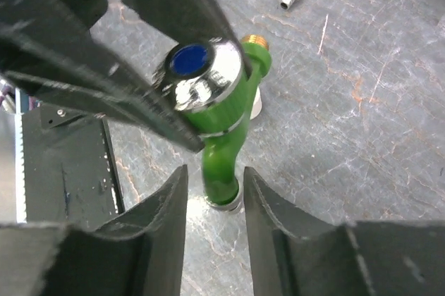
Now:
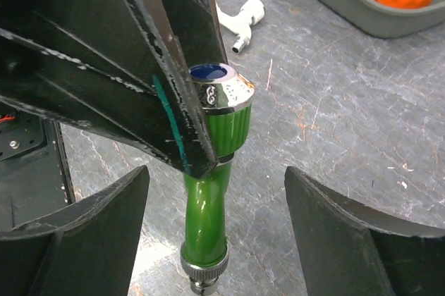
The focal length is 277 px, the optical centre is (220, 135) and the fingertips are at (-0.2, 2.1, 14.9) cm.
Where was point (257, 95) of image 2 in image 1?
[306, 61]
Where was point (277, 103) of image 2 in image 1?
[330, 70]
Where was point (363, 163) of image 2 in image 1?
[431, 147]
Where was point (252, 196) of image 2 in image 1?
[294, 176]
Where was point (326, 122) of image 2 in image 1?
[388, 94]
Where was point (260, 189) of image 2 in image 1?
[303, 170]
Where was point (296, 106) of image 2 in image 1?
[353, 73]
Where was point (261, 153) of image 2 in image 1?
[307, 129]
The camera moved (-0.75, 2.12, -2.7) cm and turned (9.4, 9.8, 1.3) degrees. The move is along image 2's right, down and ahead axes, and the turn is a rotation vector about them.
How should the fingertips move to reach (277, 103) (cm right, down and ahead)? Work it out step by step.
In image 1: (330, 70)
Lens distortion: small
Without the rotation = (330, 70) rotated by (-9.4, -9.8, -1.3) degrees = (275, 117)
Parallax in y = 117 - 103 = 14 px
Pixels from centre = 117 - 135 = -18 px
Depth = (focal length * move down - pixels from centre * move ahead) / parallax = (277 * 2.12 - (-18) * (-2.7)) / 14 = (587.24 - 48.6) / 14 = 538.64 / 14 = 38.5 cm
Right of the camera = (x - centre x) * depth / focal length = (277 - 220) * 38.5 / 277 = 7.9 cm
Down from the camera = (y - centre y) * depth / focal length = (103 - 135) * 38.5 / 277 = -4.4 cm
Offset = (right, down, depth) - fingertips = (7.9, -4.4, 38.5) - (-0.2, 2.1, 14.9) = (8.1, -6.5, 23.6) cm
If I closed now, would that point be between the fingertips? no
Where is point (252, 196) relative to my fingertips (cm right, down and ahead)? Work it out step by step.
In image 1: (294, 176)
Lens distortion: small
Without the rotation = (294, 176) rotated by (-9.4, -9.8, -1.3) degrees = (248, 221)
Parallax in y = 221 - 196 = 25 px
Pixels from centre = 221 - 135 = 86 px
Depth = (focal length * move down - pixels from centre * move ahead) / parallax = (277 * 2.12 - 86 * (-2.7)) / 25 = (587.24 - (-232.2)) / 25 = 819.44 / 25 = 32.8 cm
Right of the camera = (x - centre x) * depth / focal length = (252 - 220) * 32.8 / 277 = 3.8 cm
Down from the camera = (y - centre y) * depth / focal length = (196 - 135) * 32.8 / 277 = 7.2 cm
Offset = (right, down, depth) - fingertips = (3.8, 7.2, 32.8) - (-0.2, 2.1, 14.9) = (4.0, 5.1, 17.9) cm
If I closed now, would that point be between the fingertips? no
